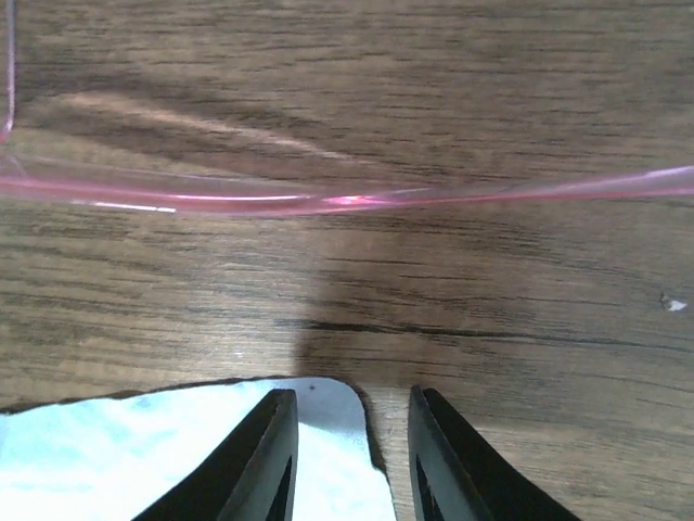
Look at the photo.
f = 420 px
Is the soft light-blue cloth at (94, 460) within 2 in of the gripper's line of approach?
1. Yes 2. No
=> 2
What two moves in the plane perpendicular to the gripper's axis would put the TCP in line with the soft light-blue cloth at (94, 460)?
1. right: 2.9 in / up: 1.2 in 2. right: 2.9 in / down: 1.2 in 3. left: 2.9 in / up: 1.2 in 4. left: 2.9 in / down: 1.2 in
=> 4
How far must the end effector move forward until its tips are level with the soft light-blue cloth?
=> 0.4 in.
